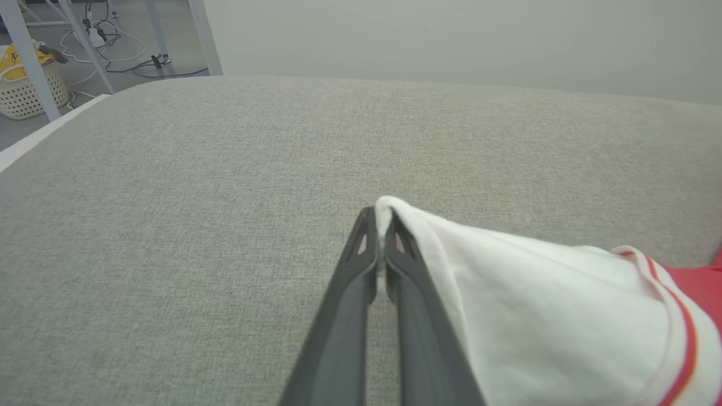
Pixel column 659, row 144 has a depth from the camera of 26.6 centimetres.
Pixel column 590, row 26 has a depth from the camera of 50.3 centimetres.
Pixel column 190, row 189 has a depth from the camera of 21.1 centimetres.
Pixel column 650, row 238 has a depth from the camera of 18.2 centimetres.
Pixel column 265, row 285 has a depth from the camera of 16.1 centimetres.
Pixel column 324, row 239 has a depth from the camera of 18.0 centimetres.
